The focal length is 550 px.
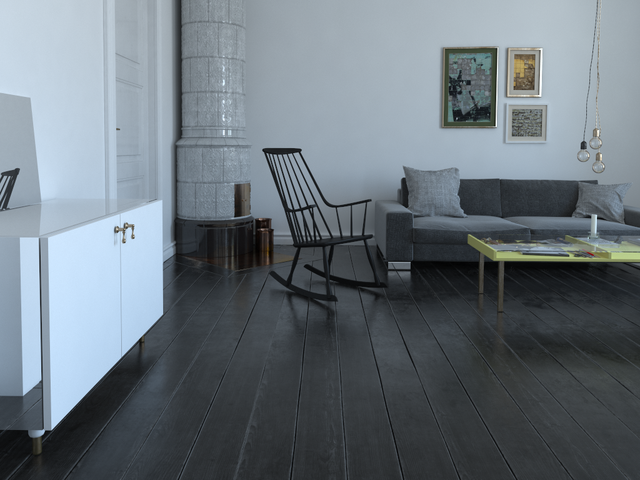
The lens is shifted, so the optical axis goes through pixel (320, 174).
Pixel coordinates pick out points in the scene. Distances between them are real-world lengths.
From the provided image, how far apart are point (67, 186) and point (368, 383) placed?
1.92 metres

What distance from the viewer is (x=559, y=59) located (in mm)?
5578

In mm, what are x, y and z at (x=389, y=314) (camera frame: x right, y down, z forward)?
(419, 852, 3343)

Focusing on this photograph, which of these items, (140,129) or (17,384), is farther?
(140,129)

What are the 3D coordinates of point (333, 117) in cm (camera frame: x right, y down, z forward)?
(14, -58, 563)

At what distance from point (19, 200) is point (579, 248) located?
8994 millimetres

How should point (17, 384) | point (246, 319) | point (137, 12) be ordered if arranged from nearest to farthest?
point (17, 384), point (246, 319), point (137, 12)

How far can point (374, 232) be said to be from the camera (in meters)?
5.52

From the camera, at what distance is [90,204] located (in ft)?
22.0

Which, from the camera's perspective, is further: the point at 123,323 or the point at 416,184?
the point at 416,184

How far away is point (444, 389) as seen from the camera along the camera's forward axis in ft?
7.61

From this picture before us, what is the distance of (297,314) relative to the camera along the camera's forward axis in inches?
132

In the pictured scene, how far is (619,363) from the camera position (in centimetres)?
261

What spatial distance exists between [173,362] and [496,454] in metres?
1.48

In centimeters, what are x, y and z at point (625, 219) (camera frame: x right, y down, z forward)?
(269, 39, 484)

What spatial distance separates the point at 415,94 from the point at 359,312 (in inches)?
113

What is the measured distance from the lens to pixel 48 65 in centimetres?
281

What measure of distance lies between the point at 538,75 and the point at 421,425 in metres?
4.45

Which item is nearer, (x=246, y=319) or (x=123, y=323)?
(x=123, y=323)

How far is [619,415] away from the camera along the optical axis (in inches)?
82.9

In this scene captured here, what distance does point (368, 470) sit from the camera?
1731 mm

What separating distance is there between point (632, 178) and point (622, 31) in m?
1.49

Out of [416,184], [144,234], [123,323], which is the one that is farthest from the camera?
[416,184]
